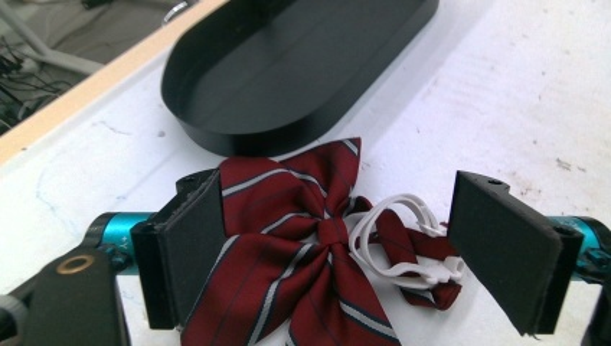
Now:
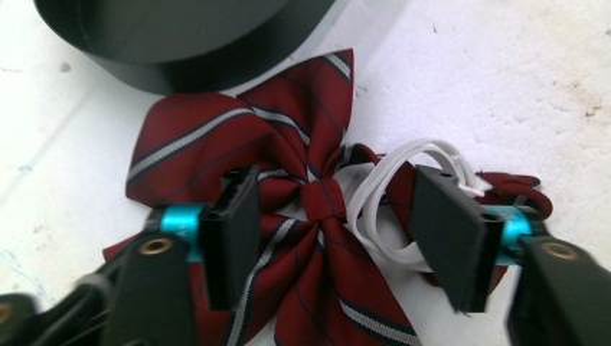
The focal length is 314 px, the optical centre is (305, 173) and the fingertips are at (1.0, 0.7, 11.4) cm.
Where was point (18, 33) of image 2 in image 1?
[134, 110]
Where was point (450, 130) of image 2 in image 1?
[426, 196]
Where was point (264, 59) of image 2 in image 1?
[300, 140]
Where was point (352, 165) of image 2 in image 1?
[356, 212]
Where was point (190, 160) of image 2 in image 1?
[243, 200]
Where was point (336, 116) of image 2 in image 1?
[346, 178]
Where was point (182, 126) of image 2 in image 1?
[239, 177]
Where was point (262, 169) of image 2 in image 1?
[293, 210]
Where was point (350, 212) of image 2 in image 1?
[351, 239]
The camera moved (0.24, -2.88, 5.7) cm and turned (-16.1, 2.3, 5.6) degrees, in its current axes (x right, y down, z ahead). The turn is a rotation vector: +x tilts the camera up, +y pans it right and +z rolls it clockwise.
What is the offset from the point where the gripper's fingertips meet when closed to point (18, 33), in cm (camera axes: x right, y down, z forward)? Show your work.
In image 1: (134, 110)
Lens distortion: small
With the camera's turn undone = (134, 110) rotated by (16.1, -2.3, -5.6) degrees = (89, 28)
Disparity in x = 89 − 18 = 71 px
Pixels from centre = 89 − 305 = -216 px
Depth = (focal length × move right − pixels from centre × move ahead) / disparity = (314 × 0.24 − (-216) × 5.7) / 71 = (75.36 − (-1231.2)) / 71 = 1306.56 / 71 = 18.4 cm
Right of the camera ≈ -17.0 cm
Down from the camera ≈ -8.3 cm
Offset = (right, down, depth) − fingertips = (-17.0, -8.3, 18.4) − (1.0, 0.7, 11.4) = (-18.0, -9.0, 7.0) cm
If I closed now, would that point be between the fingertips? no
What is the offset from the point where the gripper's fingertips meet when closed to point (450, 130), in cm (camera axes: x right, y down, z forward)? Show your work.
In image 1: (426, 196)
Lens distortion: small
With the camera's turn undone = (426, 196) rotated by (16.1, -2.3, -5.6) degrees = (412, 96)
Disparity in x = 412 − 450 = -38 px
Pixels from centre = 412 − 305 = 107 px
Depth = (focal length × move right − pixels from centre × move ahead) / disparity = (314 × 0.24 − 107 × 5.7) / (-38) = (75.36 − 609.9) / (-38) = -534.54 / (-38) = 14.1 cm
Right of the camera = (x − centre x) × depth / focal length = (450 − 305) × 14.1 / 314 = 6.5 cm
Down from the camera = (y − centre y) × depth / focal length = (130 − 173) × 14.1 / 314 = -1.9 cm
Offset = (right, down, depth) − fingertips = (6.5, -1.9, 14.1) − (1.0, 0.7, 11.4) = (5.5, -2.6, 2.7) cm
If I closed now, would that point be between the fingertips? no
